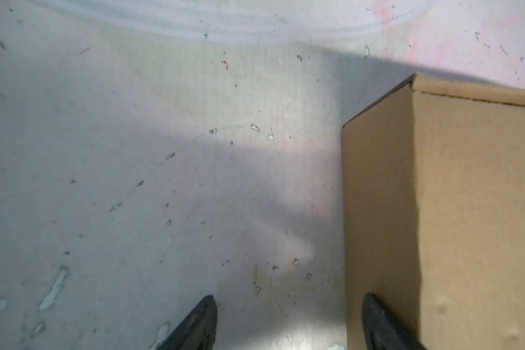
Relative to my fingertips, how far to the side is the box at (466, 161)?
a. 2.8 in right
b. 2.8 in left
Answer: a
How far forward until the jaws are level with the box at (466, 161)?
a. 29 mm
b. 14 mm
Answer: b
